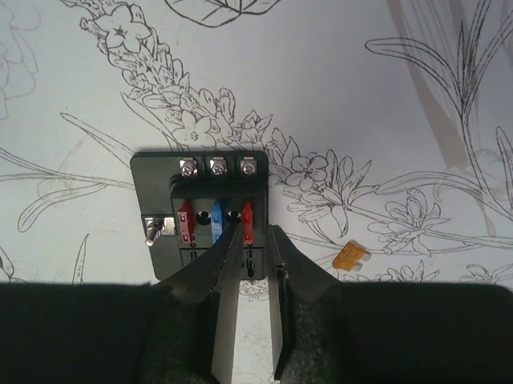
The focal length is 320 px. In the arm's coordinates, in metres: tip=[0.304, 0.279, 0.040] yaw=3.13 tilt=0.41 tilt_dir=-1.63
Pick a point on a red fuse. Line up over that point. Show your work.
Red fuse: at (248, 208)
Spot straight below the gripper: (247, 219)
Error right in the picture ~ 0.001 m
Error up in the picture ~ 0.008 m
Picture right, in the arm's axes = (cos(yaw), sin(yaw)) = (cos(3.13), sin(3.13)) = (-1.000, 0.012)
Picture up, in the arm's axes = (-sin(yaw), cos(yaw)) = (-0.012, -1.000)
Move = error right * picture right + error up * picture up = 0.001 * (-1.000, 0.012) + 0.008 * (-0.012, -1.000) = (-0.001, -0.008) m
New position = tip + move = (0.304, 0.279) + (-0.001, -0.008) = (0.303, 0.271) m
Distance to move = sqrt((-0.001)**2 + (-0.008)**2) = 0.008 m
Lined up before the move (within 0.02 m)? 0.008 < 0.02, so yes
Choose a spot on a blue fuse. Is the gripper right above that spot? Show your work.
Blue fuse: at (216, 215)
Spot straight below the gripper: (247, 219)
Error right in the picture ~ -0.015 m
Error up in the picture ~ 0.006 m
Picture right, in the arm's axes = (cos(yaw), sin(yaw)) = (cos(3.13), sin(3.13)) = (-1.000, 0.012)
Picture up, in the arm's axes = (-sin(yaw), cos(yaw)) = (-0.012, -1.000)
Move = error right * picture right + error up * picture up = -0.015 * (-1.000, 0.012) + 0.006 * (-0.012, -1.000) = (0.015, -0.006) m
New position = tip + move = (0.304, 0.279) + (0.015, -0.006) = (0.319, 0.273) m
Distance to move = sqrt(0.015**2 + (-0.006)**2) = 0.016 m
Lined up (within 0.02 m)? 0.016 < 0.02, so yes
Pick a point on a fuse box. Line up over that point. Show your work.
Fuse box: at (193, 194)
Spot straight below the gripper: (247, 219)
Error right in the picture ~ -0.026 m
Error up in the picture ~ 0.015 m
Picture right, in the arm's axes = (cos(yaw), sin(yaw)) = (cos(3.13), sin(3.13)) = (-1.000, 0.012)
Picture up, in the arm's axes = (-sin(yaw), cos(yaw)) = (-0.012, -1.000)
Move = error right * picture right + error up * picture up = -0.026 * (-1.000, 0.012) + 0.015 * (-0.012, -1.000) = (0.026, -0.015) m
New position = tip + move = (0.304, 0.279) + (0.026, -0.015) = (0.330, 0.264) m
Distance to move = sqrt(0.026**2 + (-0.015)**2) = 0.030 m
Lined up before the move (within 0.02 m)? 0.030 >= 0.02, so no
